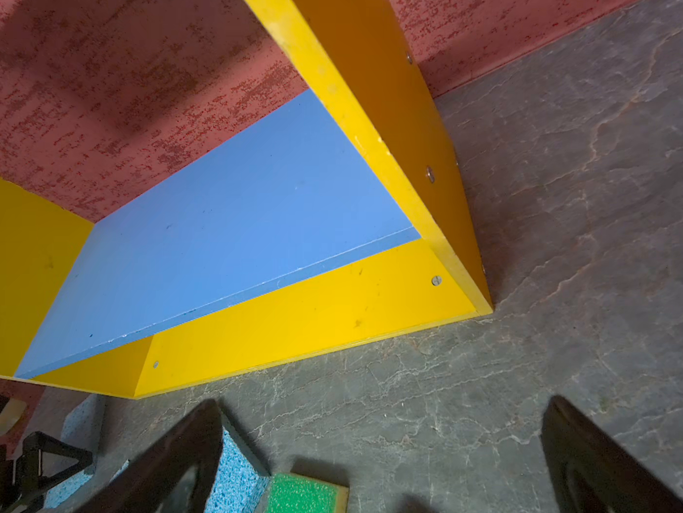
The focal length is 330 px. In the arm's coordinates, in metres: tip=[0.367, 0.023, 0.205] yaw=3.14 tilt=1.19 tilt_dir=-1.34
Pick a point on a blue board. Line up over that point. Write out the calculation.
Blue board: at (279, 209)
Where the gripper would land: (513, 466)
Offset right in the picture ~ -0.107 m
Offset up in the picture ~ 0.153 m
Picture right, in the arm's axes = (cos(yaw), sin(yaw)) = (cos(3.14), sin(3.14)) = (-1.000, 0.002)
Picture up, in the arm's axes = (-sin(yaw), cos(yaw)) = (-0.002, -1.000)
Move = offset right * picture right + offset up * picture up = -0.107 * (-1.000, 0.002) + 0.153 * (-0.002, -1.000) = (0.107, -0.153) m
Target = tip + move = (0.367, 0.023) + (0.107, -0.153) = (0.474, -0.130) m
Distance to move = sqrt(0.107**2 + (-0.153)**2) = 0.187 m
Lined up already (within 0.02 m)? 0.187 >= 0.02, so no
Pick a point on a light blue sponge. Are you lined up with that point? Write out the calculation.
Light blue sponge: at (240, 485)
Where the gripper would land: (513, 466)
Offset right in the picture ~ -0.245 m
Offset up in the picture ~ -0.003 m
Picture right, in the arm's axes = (cos(yaw), sin(yaw)) = (cos(3.14), sin(3.14)) = (-1.000, 0.002)
Picture up, in the arm's axes = (-sin(yaw), cos(yaw)) = (-0.002, -1.000)
Move = offset right * picture right + offset up * picture up = -0.245 * (-1.000, 0.002) + (-0.003) * (-0.002, -1.000) = (0.245, 0.003) m
Target = tip + move = (0.367, 0.023) + (0.245, 0.003) = (0.612, 0.026) m
Distance to move = sqrt(0.245**2 + 0.003**2) = 0.245 m
Lined up (within 0.02 m)? 0.245 >= 0.02, so no
